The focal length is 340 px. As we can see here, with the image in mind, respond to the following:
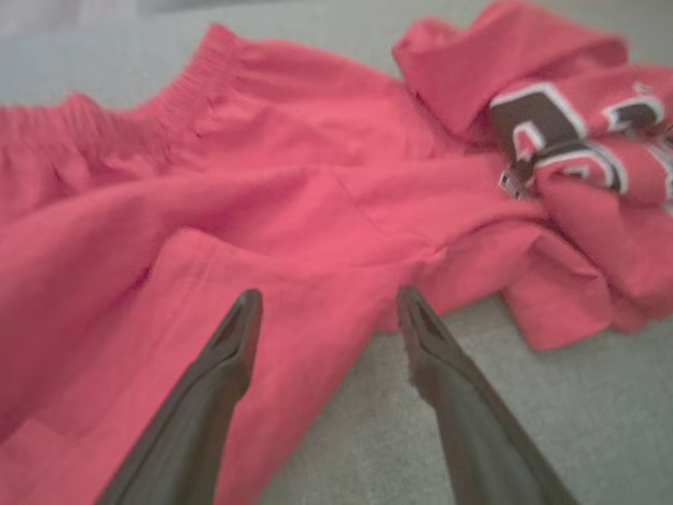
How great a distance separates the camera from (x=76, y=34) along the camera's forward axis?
247mm

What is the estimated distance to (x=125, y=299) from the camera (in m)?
0.130

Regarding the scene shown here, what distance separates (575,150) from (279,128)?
0.135 m

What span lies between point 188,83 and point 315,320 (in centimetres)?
14.4

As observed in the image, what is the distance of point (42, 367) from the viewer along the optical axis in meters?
0.111

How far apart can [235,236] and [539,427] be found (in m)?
0.150

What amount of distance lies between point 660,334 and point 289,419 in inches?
7.11

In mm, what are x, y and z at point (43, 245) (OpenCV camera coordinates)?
(-97, -2, 108)

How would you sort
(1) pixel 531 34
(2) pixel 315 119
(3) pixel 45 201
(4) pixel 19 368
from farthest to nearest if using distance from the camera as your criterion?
(2) pixel 315 119 > (1) pixel 531 34 > (3) pixel 45 201 > (4) pixel 19 368

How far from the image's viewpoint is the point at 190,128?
0.568 feet

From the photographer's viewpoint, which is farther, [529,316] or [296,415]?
[529,316]

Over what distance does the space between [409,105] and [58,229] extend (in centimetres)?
18.8

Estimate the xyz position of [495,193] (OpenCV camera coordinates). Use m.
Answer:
(0.076, -0.028, 0.165)

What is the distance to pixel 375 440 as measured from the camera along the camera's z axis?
0.421ft

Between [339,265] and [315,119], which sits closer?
[339,265]

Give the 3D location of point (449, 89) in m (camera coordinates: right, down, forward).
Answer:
(0.056, -0.080, 0.172)

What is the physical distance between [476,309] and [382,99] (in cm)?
13.5

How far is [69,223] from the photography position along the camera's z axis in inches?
4.43

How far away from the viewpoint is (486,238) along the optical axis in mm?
139

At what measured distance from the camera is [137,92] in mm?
207

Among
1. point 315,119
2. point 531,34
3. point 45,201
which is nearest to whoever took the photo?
point 45,201

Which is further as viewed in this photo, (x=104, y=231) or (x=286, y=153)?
(x=286, y=153)

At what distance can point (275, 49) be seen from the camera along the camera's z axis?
18.8cm
